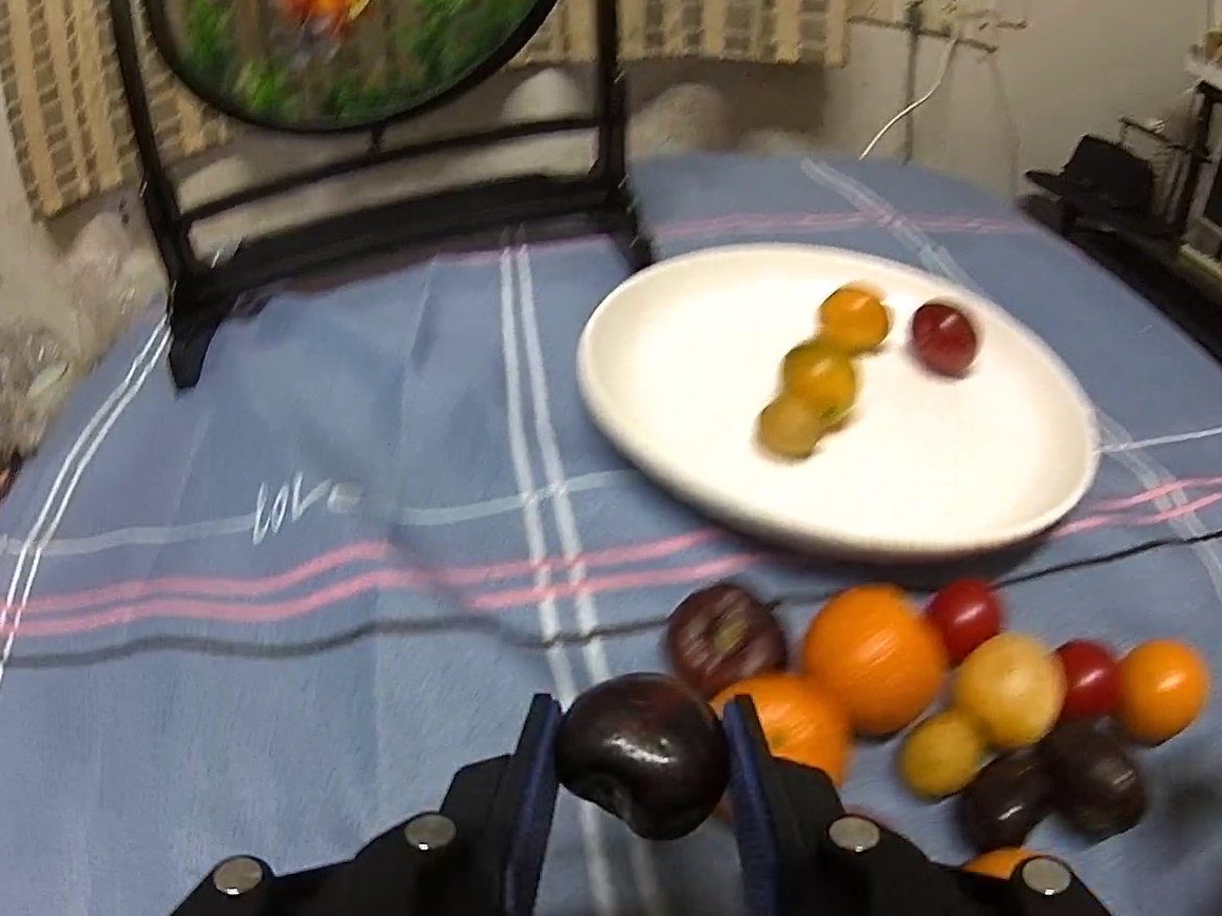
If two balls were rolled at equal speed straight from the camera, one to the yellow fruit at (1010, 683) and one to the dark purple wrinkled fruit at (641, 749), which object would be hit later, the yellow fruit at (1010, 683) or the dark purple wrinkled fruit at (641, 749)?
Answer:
the yellow fruit
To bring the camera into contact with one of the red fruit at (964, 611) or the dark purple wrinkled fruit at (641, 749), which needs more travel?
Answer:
the red fruit
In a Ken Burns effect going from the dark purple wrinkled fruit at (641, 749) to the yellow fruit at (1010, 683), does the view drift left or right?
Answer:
right
